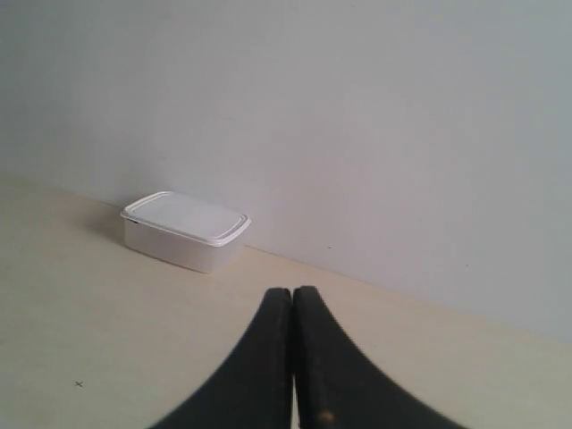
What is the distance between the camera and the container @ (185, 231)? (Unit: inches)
26.8 inches
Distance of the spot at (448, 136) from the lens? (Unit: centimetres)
63.6 centimetres
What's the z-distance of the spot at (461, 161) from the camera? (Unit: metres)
0.642 metres
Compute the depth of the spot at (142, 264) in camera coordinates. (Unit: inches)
26.9 inches
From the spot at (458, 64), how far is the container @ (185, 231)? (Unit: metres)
0.459 metres
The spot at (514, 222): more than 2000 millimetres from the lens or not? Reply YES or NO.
NO
